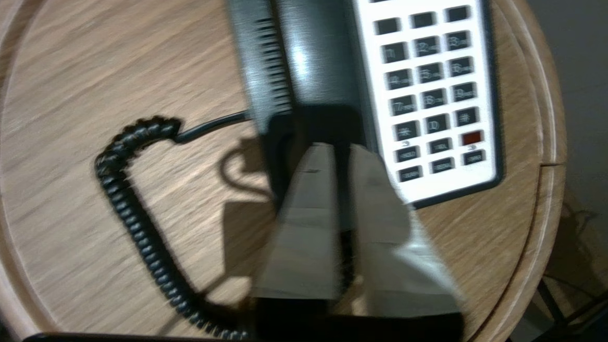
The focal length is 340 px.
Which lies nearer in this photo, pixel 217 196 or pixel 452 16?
pixel 452 16

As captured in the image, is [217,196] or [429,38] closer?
[429,38]

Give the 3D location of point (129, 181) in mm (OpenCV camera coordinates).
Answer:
(-115, 7, 224)

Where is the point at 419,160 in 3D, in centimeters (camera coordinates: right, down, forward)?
(7.4, -0.7, 21.6)

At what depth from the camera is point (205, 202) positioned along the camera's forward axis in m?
0.235

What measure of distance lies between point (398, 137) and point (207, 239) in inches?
5.76

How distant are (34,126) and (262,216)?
15.7 centimetres

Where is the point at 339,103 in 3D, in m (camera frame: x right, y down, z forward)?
(0.021, -0.040, 0.200)

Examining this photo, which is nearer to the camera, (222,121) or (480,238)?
(222,121)

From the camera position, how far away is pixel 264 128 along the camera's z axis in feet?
0.666

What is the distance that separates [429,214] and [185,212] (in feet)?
0.597

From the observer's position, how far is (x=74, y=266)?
0.221 meters

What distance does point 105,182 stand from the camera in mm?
211

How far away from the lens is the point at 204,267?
23.7 cm

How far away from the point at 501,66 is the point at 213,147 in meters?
0.231

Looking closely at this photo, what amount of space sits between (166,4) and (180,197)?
0.423ft

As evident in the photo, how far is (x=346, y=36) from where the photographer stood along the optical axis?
0.197m

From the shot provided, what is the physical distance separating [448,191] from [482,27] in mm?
105

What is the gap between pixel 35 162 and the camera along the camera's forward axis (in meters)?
0.218

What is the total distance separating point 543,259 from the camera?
0.853 ft

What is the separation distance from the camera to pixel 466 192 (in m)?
0.225
